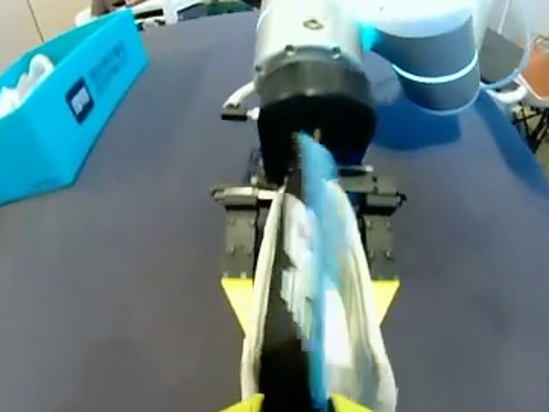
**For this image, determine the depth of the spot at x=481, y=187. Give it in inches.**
12.5 inches

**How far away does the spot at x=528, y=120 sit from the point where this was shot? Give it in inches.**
62.0 inches

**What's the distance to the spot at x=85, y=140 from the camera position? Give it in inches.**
16.0 inches

